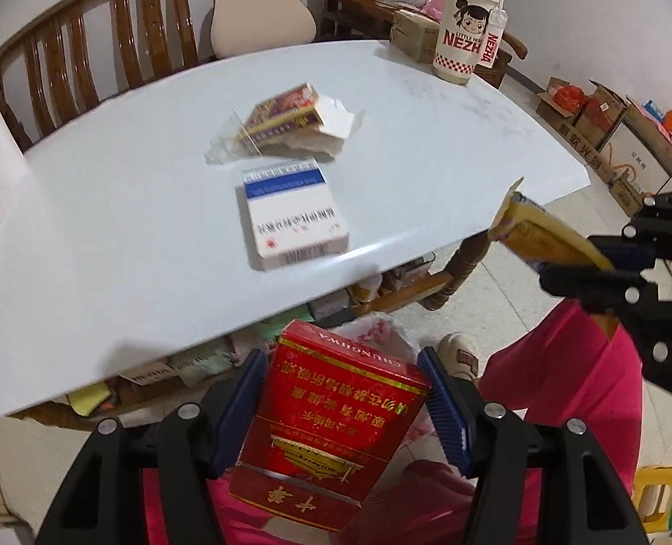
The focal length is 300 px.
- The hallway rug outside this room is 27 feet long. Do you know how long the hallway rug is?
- 27 feet.
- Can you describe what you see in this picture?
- A gripper holds a red Chunghwa pack in front of a white-topped table with a white and blue box and an opened packet on it, while another gripper at the right holds a yellowish packet.
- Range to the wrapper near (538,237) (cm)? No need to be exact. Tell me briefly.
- Roughly 10 centimeters.
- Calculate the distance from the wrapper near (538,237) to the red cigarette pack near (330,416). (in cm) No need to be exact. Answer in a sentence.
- I'd say 11 centimeters.
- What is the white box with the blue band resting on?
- It is on the white tabletop.
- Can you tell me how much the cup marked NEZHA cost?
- I can't tell from the photo.
